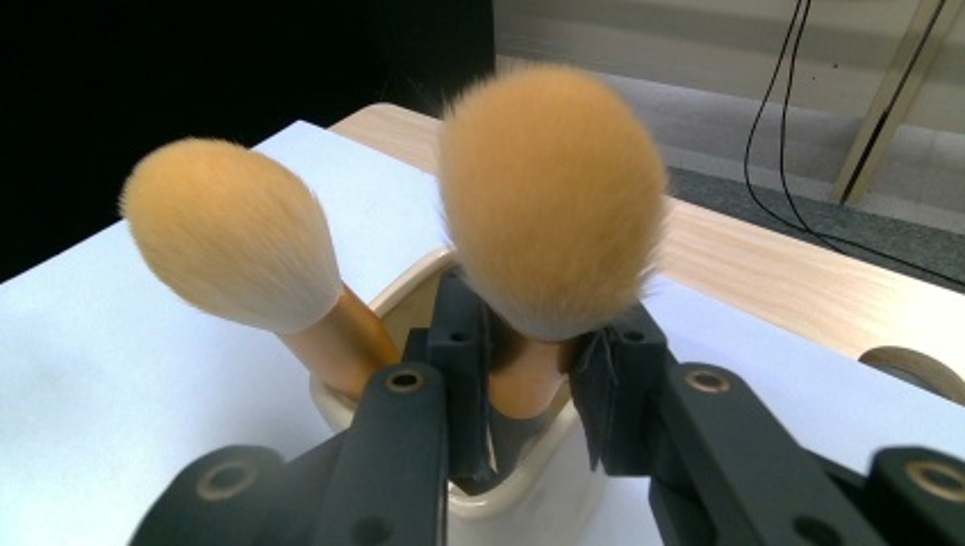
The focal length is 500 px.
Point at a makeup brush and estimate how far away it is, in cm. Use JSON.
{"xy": [221, 212], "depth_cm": 10.9}
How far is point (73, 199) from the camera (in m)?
0.704
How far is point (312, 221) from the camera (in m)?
0.125
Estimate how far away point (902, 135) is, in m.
1.137
